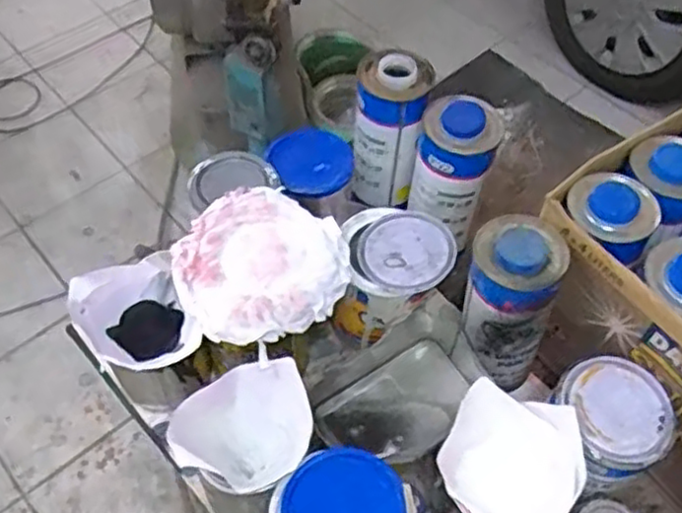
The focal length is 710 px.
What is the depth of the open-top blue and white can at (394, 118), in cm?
84.2
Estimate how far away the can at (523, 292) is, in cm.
70.0
